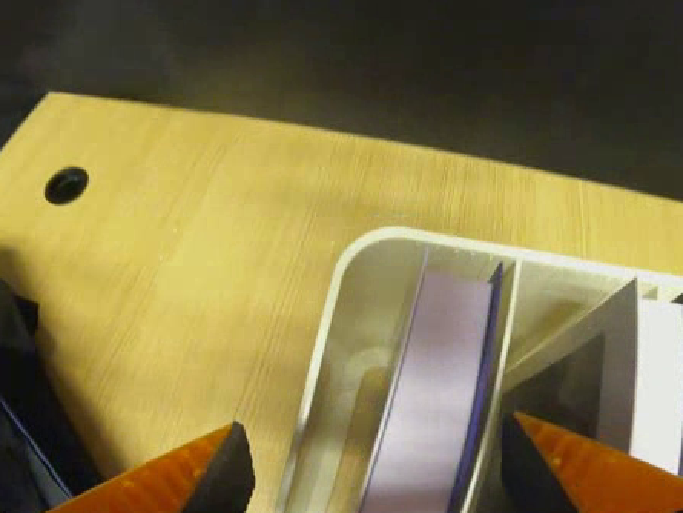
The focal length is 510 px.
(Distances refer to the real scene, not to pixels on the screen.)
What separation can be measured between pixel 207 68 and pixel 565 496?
1.522 ft

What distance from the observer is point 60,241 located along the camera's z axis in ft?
1.402

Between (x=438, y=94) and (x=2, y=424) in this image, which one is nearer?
(x=2, y=424)

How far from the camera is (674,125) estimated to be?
1.092 ft

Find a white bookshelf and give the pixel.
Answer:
[355, 327]

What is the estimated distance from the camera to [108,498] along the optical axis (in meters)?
0.097

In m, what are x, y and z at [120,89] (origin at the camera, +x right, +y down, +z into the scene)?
(-0.244, -0.209, 0.493)

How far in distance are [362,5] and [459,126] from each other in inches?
6.21

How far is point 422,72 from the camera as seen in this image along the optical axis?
37.0 centimetres

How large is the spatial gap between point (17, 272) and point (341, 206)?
0.317 metres

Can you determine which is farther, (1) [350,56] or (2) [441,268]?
(1) [350,56]

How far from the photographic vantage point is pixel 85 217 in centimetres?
44.1

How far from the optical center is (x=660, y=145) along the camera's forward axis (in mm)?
363

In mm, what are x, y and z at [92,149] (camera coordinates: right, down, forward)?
(-267, -130, 486)

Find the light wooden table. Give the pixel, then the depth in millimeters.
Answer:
(201, 235), 423 millimeters

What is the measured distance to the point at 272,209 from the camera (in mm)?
436

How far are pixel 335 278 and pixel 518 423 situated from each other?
104 mm

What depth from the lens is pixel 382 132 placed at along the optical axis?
462 mm

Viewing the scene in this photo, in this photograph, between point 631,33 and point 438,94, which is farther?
point 438,94
